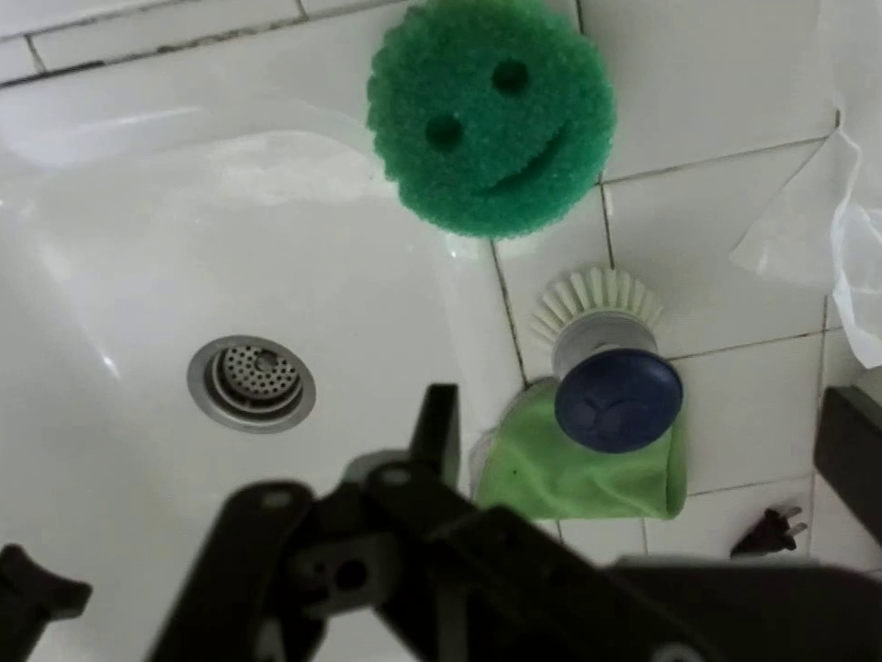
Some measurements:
Estimate depth: the green cloth. (Unit: metres) Round it.
0.39m
how wide the dark blue round knob is in metres? Round it.
0.06m
Say how far the green cloth at (x=559, y=481) is from the dark blue round knob at (x=619, y=393). (Unit: metres) Round it.
0.12m
Find the distance between the dark blue round knob and the camera. (Unit: metres) Round it.
0.29m
